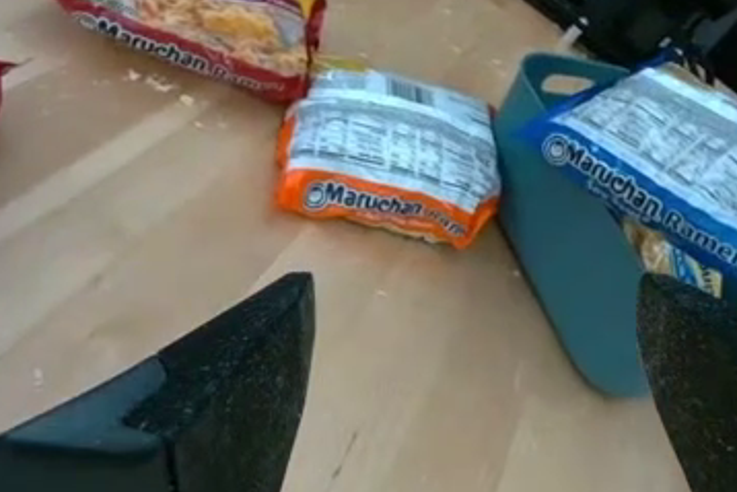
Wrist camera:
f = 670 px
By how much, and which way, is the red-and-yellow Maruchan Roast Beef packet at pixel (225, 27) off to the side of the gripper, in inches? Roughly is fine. left by 4 inches
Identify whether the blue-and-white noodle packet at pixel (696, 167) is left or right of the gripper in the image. right
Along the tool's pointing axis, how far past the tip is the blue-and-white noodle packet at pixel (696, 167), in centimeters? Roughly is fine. around 20 centimeters
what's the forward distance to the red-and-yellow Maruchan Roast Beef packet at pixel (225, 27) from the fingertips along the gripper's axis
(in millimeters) around 261 millimeters
